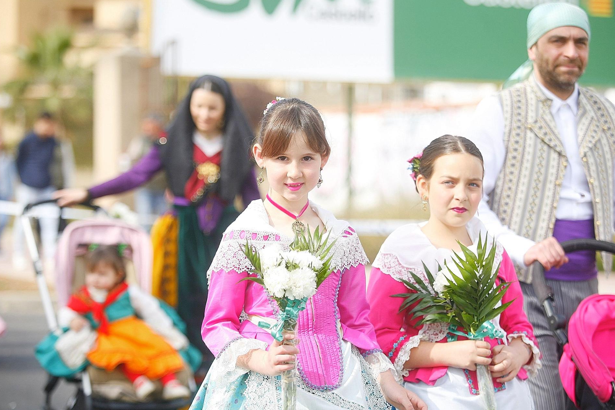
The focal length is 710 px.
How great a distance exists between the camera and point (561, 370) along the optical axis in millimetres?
3173

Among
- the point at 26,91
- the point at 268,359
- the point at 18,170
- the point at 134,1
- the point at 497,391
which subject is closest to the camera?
the point at 268,359

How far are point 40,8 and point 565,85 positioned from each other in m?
31.6

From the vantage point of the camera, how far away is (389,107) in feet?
49.5

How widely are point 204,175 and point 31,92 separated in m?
22.0

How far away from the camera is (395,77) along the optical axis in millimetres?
11059

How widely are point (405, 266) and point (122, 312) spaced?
252 cm

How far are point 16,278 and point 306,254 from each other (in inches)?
403

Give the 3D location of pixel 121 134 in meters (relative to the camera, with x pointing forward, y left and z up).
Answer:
(11.03, 2.90, 1.09)

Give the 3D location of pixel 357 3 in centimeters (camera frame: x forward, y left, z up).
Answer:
(1075, -77, 307)

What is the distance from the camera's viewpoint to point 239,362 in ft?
8.28

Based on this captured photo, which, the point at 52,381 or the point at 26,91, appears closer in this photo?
the point at 52,381

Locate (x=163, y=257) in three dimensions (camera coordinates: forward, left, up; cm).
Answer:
(527, 107, -39)

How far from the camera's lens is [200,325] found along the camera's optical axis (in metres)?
5.27

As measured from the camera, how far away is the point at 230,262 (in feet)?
8.66

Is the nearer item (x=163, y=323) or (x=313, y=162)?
(x=313, y=162)

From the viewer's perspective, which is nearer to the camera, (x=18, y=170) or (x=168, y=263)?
(x=168, y=263)

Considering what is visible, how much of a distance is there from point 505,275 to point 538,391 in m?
0.73

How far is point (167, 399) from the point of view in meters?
4.47

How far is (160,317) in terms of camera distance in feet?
16.0

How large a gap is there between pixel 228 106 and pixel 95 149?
25.0 ft

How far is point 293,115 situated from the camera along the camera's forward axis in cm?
270

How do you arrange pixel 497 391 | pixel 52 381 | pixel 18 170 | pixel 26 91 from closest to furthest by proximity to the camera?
1. pixel 497 391
2. pixel 52 381
3. pixel 18 170
4. pixel 26 91
